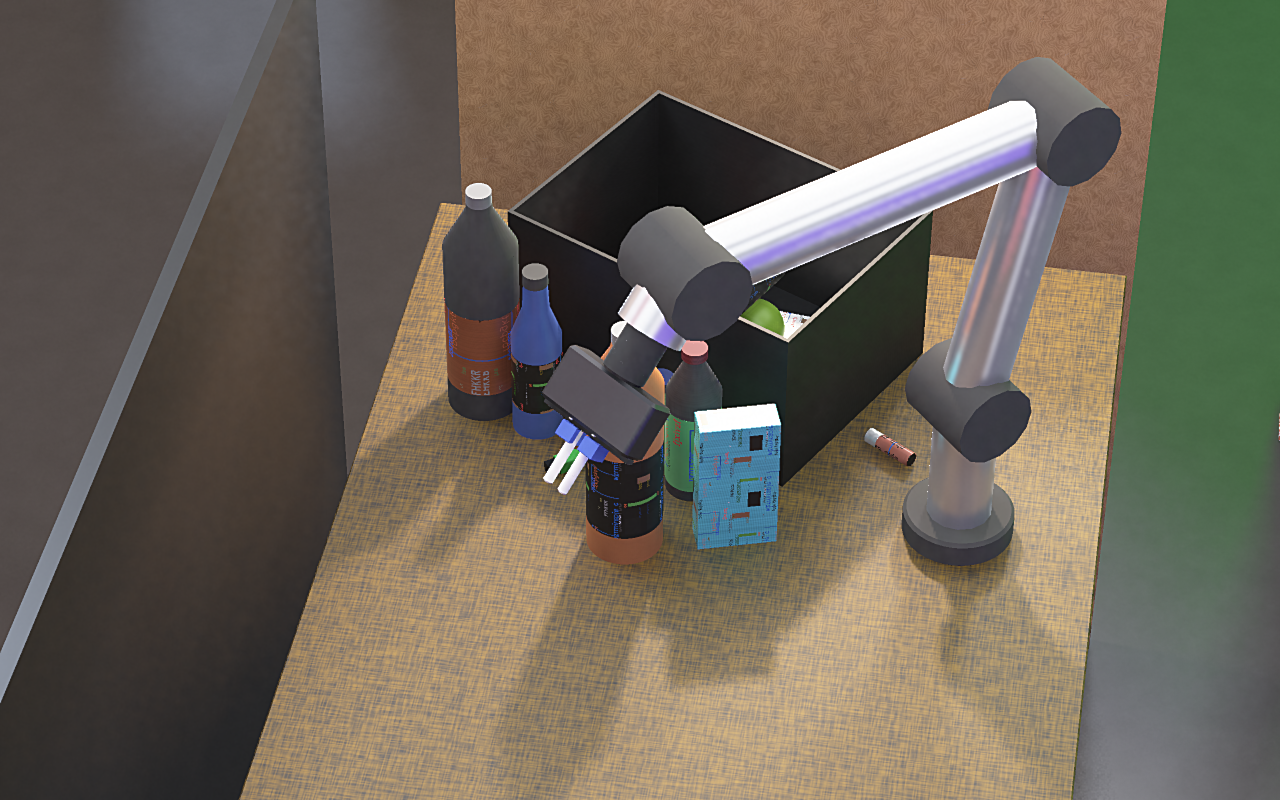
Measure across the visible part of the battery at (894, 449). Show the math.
Physical size: about 6.8 cm
Opposite edges: (866, 433), (913, 461)
Size in pixels = sqrt((913 - 866)^2 + (461 - 433)^2) = 55 px
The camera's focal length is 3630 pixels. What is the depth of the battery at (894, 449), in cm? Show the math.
Depth = focal length * physical size / size in pixels = 3630 * 6.8 / 55 = 448.8 cm
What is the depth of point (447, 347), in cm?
427.0
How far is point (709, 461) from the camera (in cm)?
405.3
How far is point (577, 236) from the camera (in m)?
4.408
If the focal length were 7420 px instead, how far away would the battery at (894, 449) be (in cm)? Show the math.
Depth = focal length * physical size / size in pixels = 7420 * 6.8 / 55 = 917.4 cm
